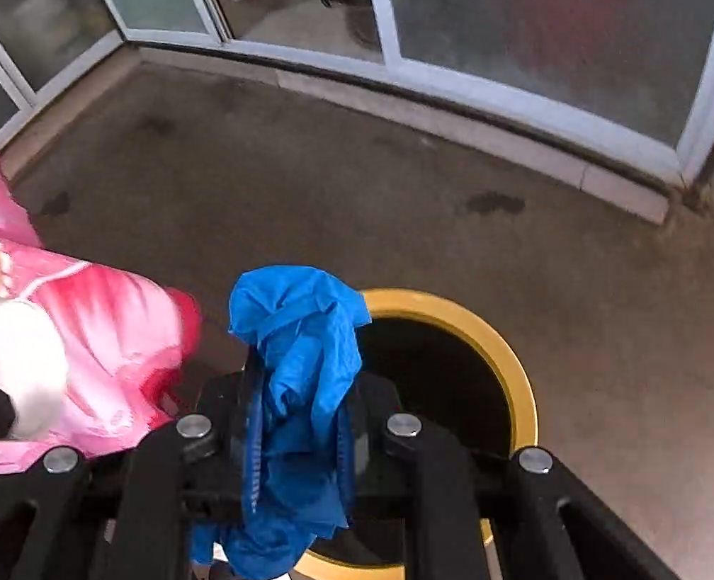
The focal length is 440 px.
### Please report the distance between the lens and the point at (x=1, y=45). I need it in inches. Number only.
35.5

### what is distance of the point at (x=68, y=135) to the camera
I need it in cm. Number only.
123.1

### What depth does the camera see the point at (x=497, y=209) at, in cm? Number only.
77.1

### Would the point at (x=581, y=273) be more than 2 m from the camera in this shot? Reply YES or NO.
NO

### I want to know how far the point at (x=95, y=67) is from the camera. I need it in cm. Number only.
124.5

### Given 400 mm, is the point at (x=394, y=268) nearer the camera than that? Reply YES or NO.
NO

